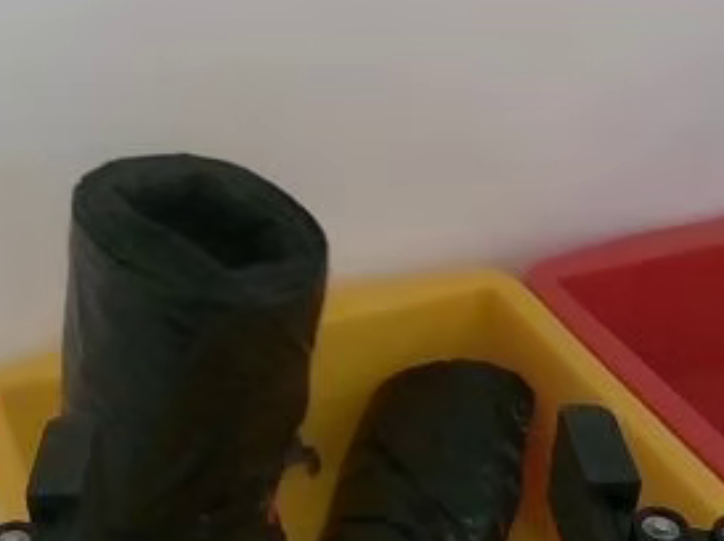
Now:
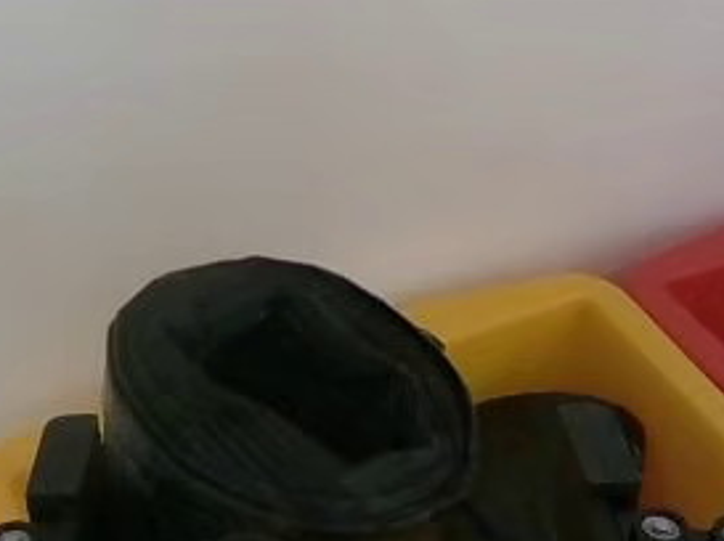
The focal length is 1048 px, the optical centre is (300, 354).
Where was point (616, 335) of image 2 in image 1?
[511, 315]
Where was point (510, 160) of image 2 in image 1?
[416, 159]
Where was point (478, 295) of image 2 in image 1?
[396, 280]
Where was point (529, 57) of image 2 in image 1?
[425, 71]
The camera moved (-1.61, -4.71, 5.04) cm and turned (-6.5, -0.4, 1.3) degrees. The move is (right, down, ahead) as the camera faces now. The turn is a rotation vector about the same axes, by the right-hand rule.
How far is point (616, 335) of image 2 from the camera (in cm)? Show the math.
Match in image 1: (511, 315)
Lens distortion: small
Corrected for the turn = (511, 315) rotated by (6.5, 0.4, -1.3) degrees = (519, 190)
Parallax in y = 190 - 335 = -145 px
Pixels from centre = 190 - 354 = -164 px
Depth = (focal length × move down - pixels from centre × move ahead) / parallax = (1048 × (-4.71) - (-164) × 5.04) / (-145) = (-4936.08 - (-826.56)) / (-145) = -4109.52 / (-145) = 28.3 cm
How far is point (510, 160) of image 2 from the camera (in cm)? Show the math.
Match in image 1: (416, 159)
Lens distortion: small
Corrected for the turn = (416, 159) rotated by (6.5, 0.4, -1.3) degrees = (421, 30)
Parallax in y = 30 - 160 = -130 px
Pixels from centre = 30 - 354 = -324 px
Depth = (focal length × move down - pixels from centre × move ahead) / parallax = (1048 × (-4.71) - (-324) × 5.04) / (-130) = (-4936.08 - (-1632.96)) / (-130) = -3303.12 / (-130) = 25.4 cm
